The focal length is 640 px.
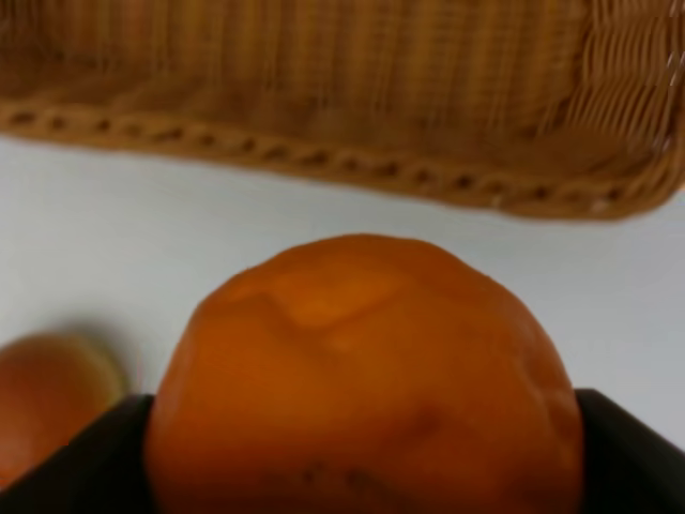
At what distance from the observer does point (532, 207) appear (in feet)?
0.727

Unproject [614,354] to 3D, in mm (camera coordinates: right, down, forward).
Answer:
(123, 42, 292)

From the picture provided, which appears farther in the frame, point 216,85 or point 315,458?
point 216,85

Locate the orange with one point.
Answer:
(363, 375)

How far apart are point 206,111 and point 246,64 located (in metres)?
0.037

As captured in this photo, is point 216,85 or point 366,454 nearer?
point 366,454

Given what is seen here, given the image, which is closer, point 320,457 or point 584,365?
point 320,457

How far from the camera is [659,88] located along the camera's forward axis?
23.5 cm

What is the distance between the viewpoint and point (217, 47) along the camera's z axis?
0.259 m

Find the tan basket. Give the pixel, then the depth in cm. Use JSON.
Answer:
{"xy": [322, 96], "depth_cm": 25.3}

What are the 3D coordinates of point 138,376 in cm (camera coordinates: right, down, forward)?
(-9.2, 5.2, 29.4)

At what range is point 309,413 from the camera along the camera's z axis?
82 mm

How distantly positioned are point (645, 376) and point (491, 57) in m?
0.158

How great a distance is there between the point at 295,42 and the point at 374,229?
88 mm

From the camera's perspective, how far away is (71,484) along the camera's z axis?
93 millimetres

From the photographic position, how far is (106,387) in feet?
0.922

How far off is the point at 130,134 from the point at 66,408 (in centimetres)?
11.3

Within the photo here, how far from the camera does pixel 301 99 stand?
0.837ft

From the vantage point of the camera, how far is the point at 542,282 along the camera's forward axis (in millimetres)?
292
